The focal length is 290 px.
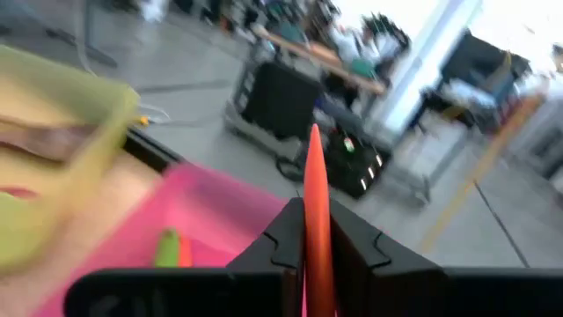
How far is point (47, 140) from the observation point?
25.1 centimetres

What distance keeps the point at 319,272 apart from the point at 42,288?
0.630ft

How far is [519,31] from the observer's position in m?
3.030

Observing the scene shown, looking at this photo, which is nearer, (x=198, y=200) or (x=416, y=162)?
(x=198, y=200)

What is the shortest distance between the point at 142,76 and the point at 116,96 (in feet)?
9.387

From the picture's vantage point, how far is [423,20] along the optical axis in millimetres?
3260

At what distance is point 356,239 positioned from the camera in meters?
0.070

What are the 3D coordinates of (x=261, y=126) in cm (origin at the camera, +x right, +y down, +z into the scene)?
(-18.2, -27.9, 238.9)

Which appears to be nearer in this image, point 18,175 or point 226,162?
point 18,175

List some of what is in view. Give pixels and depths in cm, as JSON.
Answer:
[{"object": "orange utensil", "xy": [314, 190], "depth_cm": 8.8}]

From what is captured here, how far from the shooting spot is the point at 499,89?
8.493 ft

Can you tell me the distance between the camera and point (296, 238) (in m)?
0.070

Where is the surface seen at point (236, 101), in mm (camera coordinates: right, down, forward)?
(-424, -519, 2544)

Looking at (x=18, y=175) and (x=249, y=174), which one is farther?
(x=249, y=174)

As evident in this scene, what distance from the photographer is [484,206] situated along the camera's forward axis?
3.736 meters

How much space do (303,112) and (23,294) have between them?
6.933ft

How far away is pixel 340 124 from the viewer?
237.2cm

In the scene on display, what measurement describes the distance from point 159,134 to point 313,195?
84.69 inches
